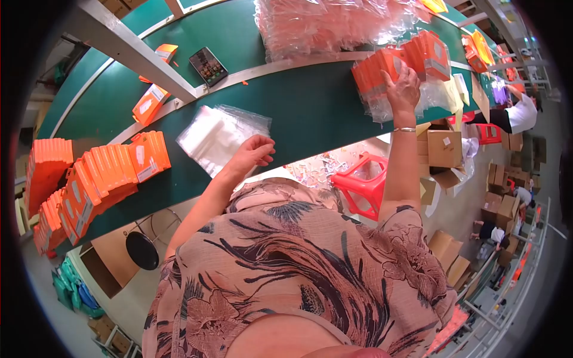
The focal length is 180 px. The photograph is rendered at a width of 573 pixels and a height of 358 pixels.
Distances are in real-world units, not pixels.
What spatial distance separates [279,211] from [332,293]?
0.460 feet

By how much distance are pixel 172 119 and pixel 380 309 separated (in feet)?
2.300

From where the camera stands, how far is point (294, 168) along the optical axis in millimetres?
1457

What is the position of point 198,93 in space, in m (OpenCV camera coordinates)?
(-0.303, -0.286, 0.478)

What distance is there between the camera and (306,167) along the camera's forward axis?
4.839 ft

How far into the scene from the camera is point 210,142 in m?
0.510

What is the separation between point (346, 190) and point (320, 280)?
1.299 m

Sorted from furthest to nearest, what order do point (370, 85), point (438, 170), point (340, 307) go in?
point (438, 170) > point (370, 85) > point (340, 307)

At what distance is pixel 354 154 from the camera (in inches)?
61.52

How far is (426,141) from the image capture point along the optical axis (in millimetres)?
1297

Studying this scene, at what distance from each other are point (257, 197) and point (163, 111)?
0.473m

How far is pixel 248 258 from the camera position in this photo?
0.680 feet

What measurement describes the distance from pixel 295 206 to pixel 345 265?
0.370ft

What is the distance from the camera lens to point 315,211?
0.253 metres

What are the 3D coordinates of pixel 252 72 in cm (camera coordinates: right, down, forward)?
(-13.4, -35.4, 50.0)

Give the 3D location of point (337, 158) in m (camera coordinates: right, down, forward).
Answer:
(0.373, -0.217, 1.533)

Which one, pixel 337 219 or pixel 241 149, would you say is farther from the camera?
pixel 241 149

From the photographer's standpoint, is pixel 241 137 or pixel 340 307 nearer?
pixel 340 307

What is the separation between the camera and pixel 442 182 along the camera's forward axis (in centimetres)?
189.3

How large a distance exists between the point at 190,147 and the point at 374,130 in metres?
0.843

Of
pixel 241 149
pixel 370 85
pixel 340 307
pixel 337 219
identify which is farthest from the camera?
pixel 370 85

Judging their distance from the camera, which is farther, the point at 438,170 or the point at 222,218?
the point at 438,170

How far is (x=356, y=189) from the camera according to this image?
122.2 centimetres
